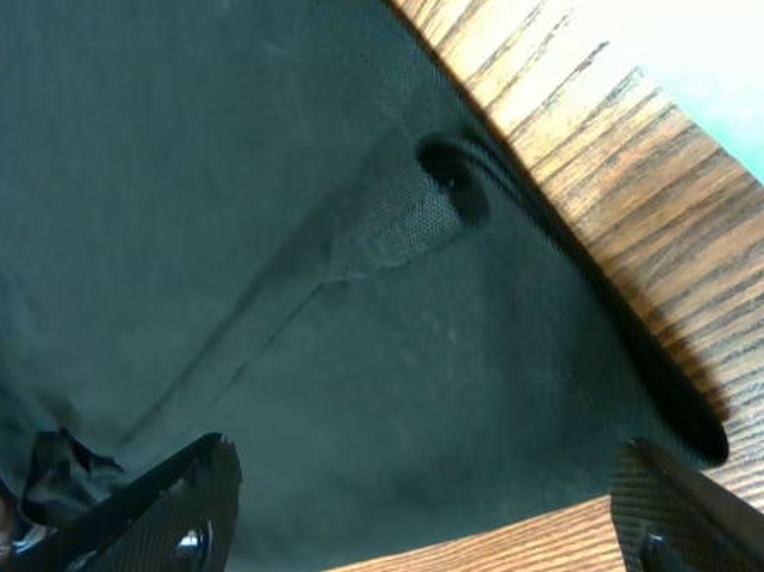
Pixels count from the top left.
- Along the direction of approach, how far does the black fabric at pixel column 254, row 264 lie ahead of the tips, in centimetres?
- About 12.1 centimeters along the axis.
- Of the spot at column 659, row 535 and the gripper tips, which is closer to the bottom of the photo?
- The spot at column 659, row 535 is nearer the bottom of the photo than the gripper tips.
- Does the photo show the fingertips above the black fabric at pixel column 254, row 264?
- No.
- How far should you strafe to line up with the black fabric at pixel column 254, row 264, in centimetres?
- 6.6 centimeters to the left, more or less.
